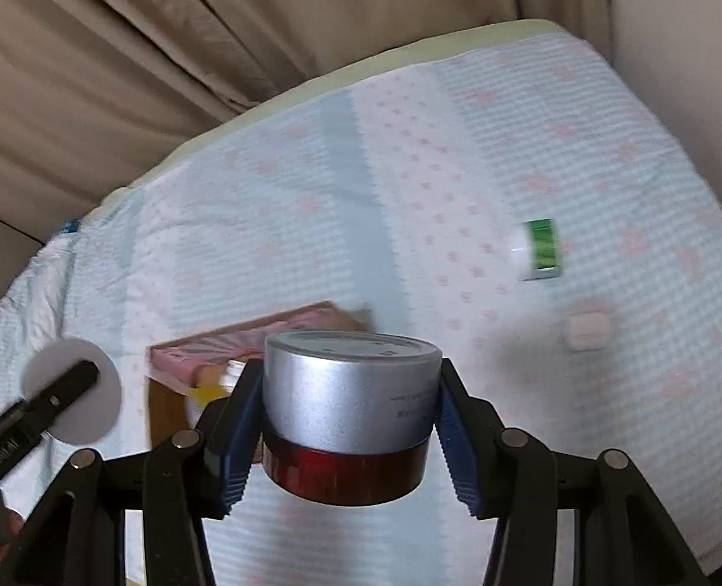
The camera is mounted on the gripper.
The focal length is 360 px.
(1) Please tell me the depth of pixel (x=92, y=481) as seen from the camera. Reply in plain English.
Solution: The range from the camera to pixel (x=92, y=481) is 5.1 centimeters.
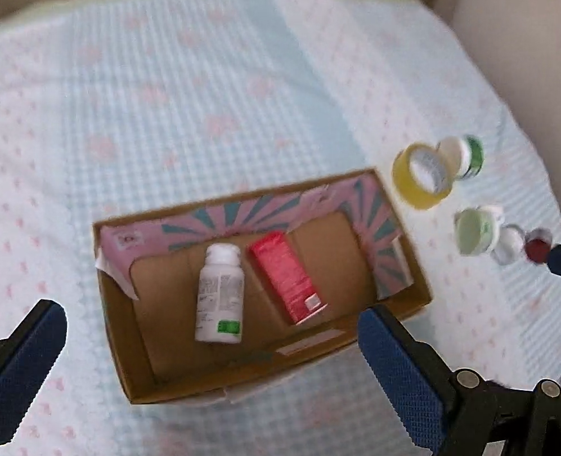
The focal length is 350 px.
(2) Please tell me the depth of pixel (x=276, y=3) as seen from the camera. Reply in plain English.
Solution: The range from the camera to pixel (x=276, y=3) is 61.9 centimeters.
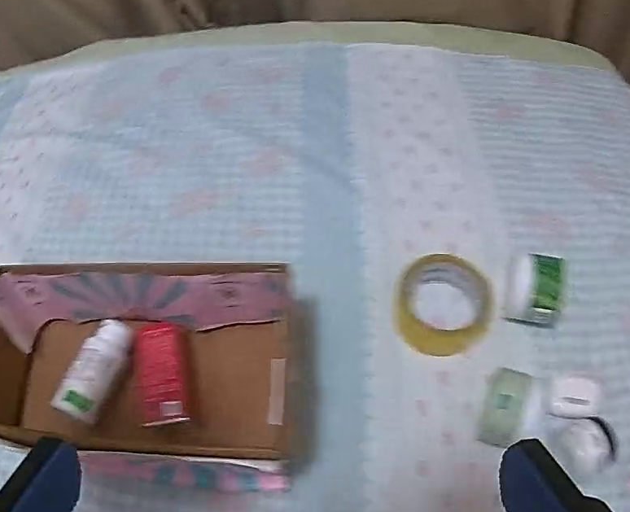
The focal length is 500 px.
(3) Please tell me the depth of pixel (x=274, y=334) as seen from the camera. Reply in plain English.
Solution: The range from the camera to pixel (x=274, y=334) is 51.5 centimeters.
